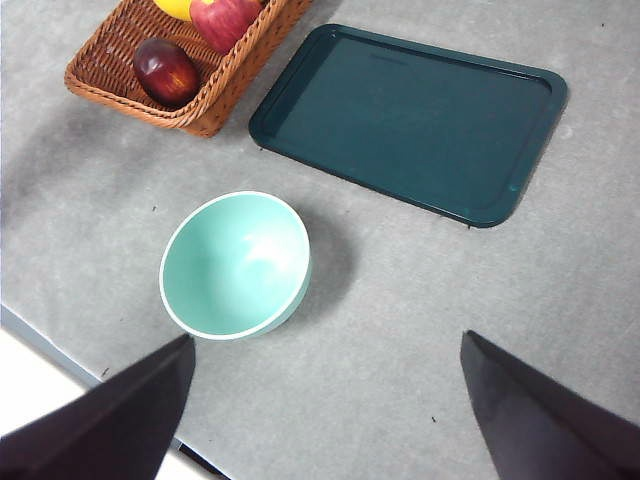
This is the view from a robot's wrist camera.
How far away from the viewer does the teal bowl at 236,264 sit, in cm?
The camera is 40.0 centimetres from the teal bowl at 236,264.
How far away from the viewer does the dark green tray at 411,120 sit, in cm?
The camera is 41.8 centimetres from the dark green tray at 411,120.
What is the true length of the dark green tray at 411,120, not its size in pixels, in cm?
About 27.1 centimetres, I think.
